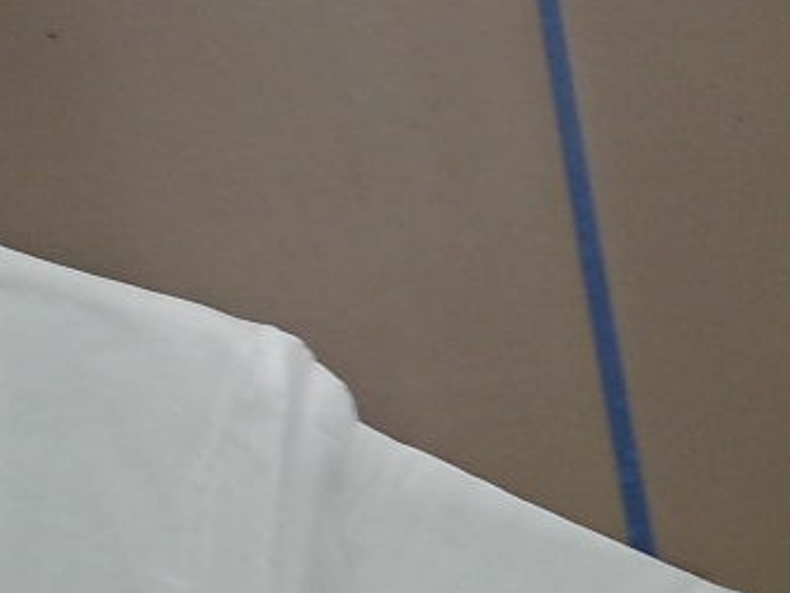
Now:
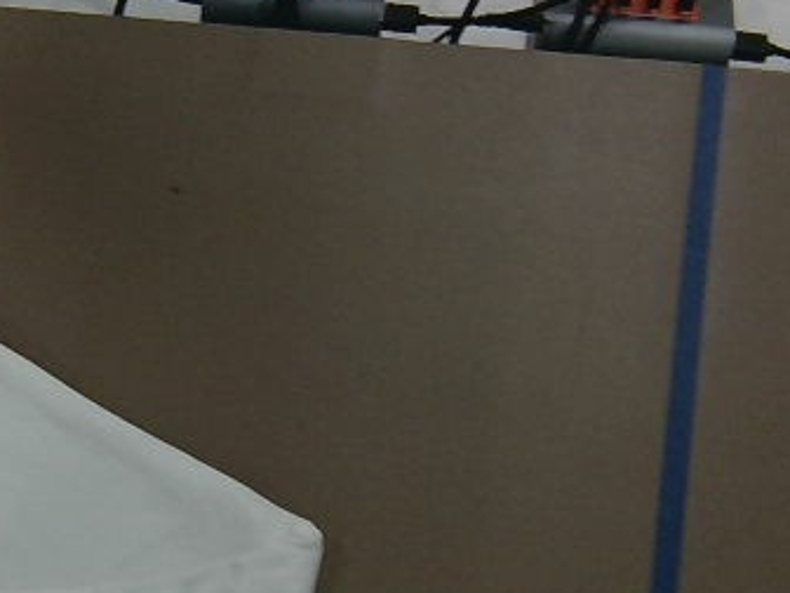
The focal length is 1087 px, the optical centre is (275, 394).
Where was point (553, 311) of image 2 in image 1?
[439, 90]
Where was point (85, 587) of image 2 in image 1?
[63, 426]
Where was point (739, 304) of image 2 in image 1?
[594, 57]
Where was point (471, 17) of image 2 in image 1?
out of view
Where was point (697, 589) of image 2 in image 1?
[615, 305]
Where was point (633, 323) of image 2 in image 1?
[510, 88]
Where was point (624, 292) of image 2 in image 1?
[495, 63]
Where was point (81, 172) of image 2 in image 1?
out of view
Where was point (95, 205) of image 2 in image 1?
out of view
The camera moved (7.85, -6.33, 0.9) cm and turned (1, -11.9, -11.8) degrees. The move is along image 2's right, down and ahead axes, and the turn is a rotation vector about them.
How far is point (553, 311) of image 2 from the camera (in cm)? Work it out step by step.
Match in image 1: (439, 90)
Lens distortion: small
Corrected for the turn = (439, 90) rotated by (-1, 11.9, 11.8) degrees = (740, 159)
Parallax in x = 740 - 553 = 187 px
Pixels from centre = 740 - 275 = 465 px
Depth = (focal length * move right - pixels from centre * move ahead) / parallax = (1087 * 7.85 - 465 * 0.9) / 187 = (8532.95 - 418.5) / 187 = 8114.45 / 187 = 43.4 cm
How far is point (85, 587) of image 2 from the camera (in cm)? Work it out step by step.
Match in image 1: (63, 426)
Lens distortion: small
Corrected for the turn = (63, 426) rotated by (-1, 11.9, 11.8) degrees = (286, 424)
Parallax in x = 286 - 85 = 201 px
Pixels from centre = 286 - 275 = 11 px
Depth = (focal length * move right - pixels from centre * move ahead) / parallax = (1087 * 7.85 - 11 * 0.9) / 201 = (8532.95 - 9.9) / 201 = 8523.05 / 201 = 42.4 cm
